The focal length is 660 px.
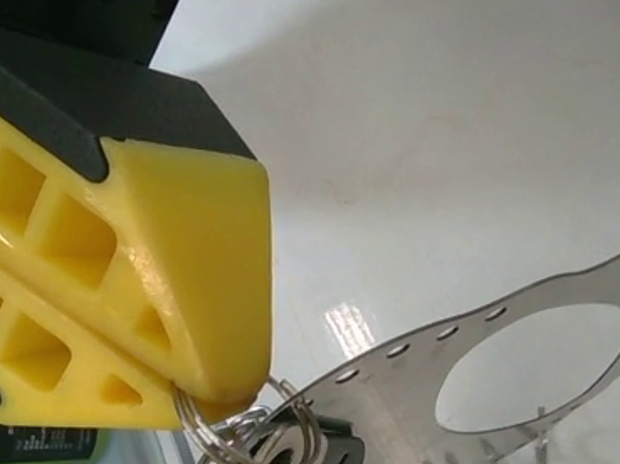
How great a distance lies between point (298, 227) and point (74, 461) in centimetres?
18.6

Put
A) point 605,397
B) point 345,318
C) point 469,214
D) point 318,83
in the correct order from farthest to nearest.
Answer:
1. point 318,83
2. point 345,318
3. point 469,214
4. point 605,397

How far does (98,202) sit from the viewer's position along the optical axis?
0.279 ft

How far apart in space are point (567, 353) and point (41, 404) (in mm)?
218

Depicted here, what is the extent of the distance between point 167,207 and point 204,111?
0.107 ft

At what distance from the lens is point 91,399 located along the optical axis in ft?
0.309

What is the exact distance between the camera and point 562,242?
0.897 ft

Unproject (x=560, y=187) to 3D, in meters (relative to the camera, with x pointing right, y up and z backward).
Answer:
(0.101, 0.017, -0.279)

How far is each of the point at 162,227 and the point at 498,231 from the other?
0.226m

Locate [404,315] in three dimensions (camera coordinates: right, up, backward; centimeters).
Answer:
(4.2, -3.8, -30.1)

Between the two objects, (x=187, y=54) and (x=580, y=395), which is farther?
(x=187, y=54)

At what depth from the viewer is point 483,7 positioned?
0.318m

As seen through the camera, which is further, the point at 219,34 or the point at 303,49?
the point at 219,34

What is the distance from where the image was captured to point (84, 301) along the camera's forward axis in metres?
0.090

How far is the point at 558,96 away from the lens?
28.9 centimetres

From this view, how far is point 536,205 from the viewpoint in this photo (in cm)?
28.3

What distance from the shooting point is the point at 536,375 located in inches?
10.47
